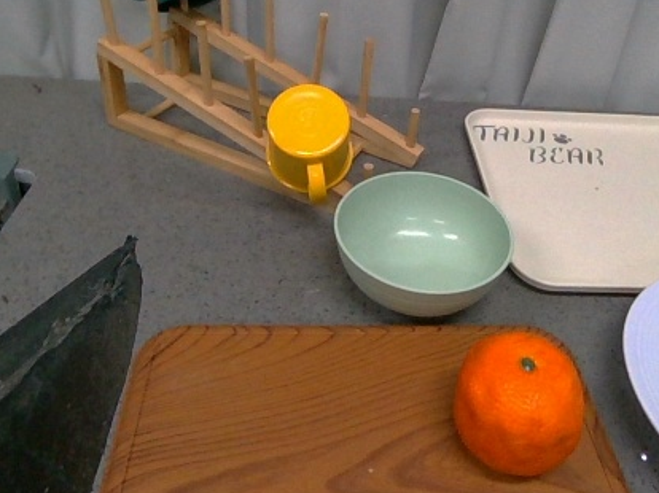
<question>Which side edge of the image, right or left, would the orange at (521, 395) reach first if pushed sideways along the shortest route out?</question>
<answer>right</answer>
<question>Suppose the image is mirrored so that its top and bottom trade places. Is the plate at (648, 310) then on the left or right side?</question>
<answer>right</answer>
